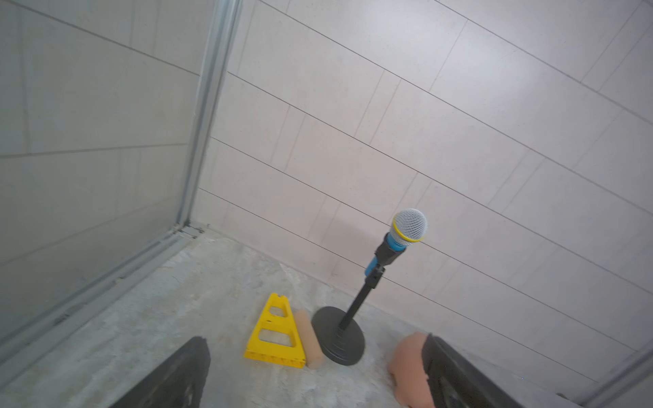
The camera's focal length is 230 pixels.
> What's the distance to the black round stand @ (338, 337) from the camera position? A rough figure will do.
I'd estimate 41 centimetres.
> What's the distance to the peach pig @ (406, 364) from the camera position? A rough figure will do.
I'd estimate 37 centimetres.
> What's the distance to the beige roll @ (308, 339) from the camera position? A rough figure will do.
I'd estimate 38 centimetres.
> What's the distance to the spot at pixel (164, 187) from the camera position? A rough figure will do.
I'd estimate 44 centimetres.
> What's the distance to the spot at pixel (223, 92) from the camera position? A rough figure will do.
I'd estimate 48 centimetres.
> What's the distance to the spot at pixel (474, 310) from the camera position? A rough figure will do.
I'd estimate 57 centimetres.
